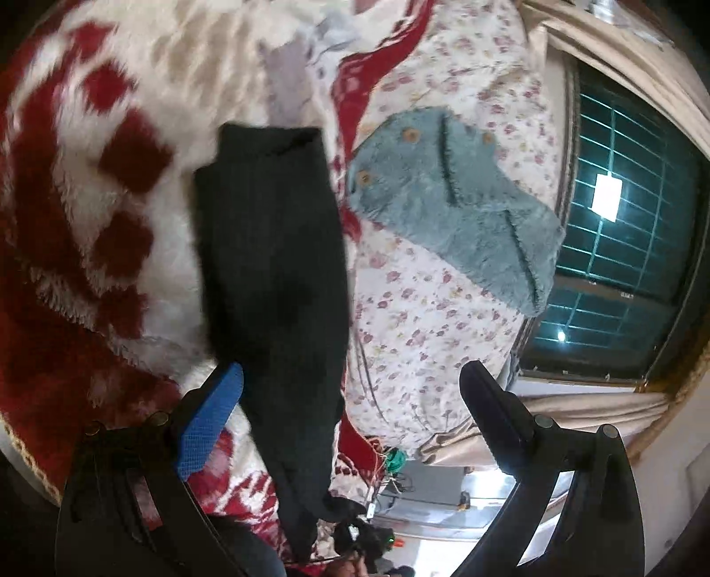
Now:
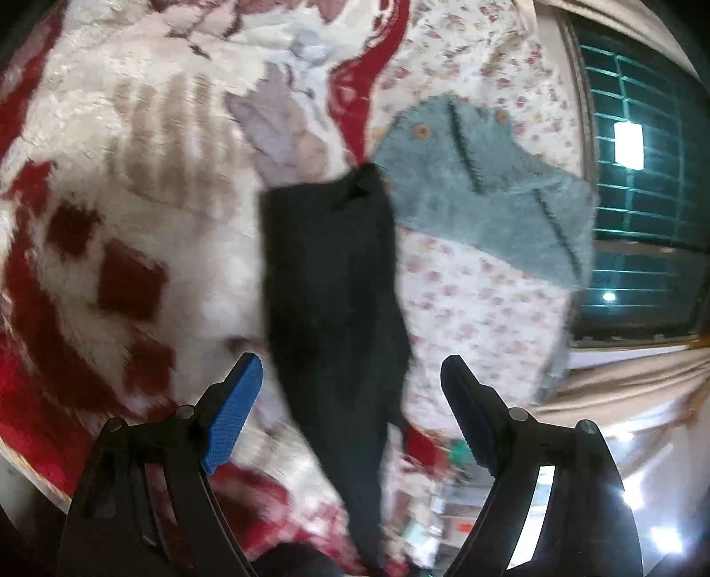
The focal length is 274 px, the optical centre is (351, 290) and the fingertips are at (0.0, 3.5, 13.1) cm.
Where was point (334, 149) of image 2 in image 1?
[328, 128]
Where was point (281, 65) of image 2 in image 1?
[306, 38]
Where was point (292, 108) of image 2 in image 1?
[304, 77]
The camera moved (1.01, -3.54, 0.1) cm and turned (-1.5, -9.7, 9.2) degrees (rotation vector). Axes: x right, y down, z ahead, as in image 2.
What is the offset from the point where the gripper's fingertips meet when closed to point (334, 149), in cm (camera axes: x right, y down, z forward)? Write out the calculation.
Match in image 1: (328, 128)
Lens distortion: too large to triangulate
Depth ≈ 26.0 cm
Right of the camera ≈ -1.8 cm
Down from the camera ≈ -14.8 cm
Offset = (right, down, depth) − fingertips = (-1.8, -14.8, 26.0) − (0.0, 3.5, 13.1) = (-1.8, -18.3, 12.9) cm
If I closed now, would that point be between the fingertips? no
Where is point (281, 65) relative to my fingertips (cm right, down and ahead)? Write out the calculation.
Match in image 1: (306, 38)
Lens distortion: too large to triangulate
Depth ≈ 16.4 cm
Right of the camera ≈ -5.8 cm
Down from the camera ≈ -18.6 cm
Offset = (right, down, depth) − fingertips = (-5.8, -18.6, 16.4) − (0.0, 3.5, 13.1) = (-5.8, -22.1, 3.3) cm
If I closed now, would that point be between the fingertips? no
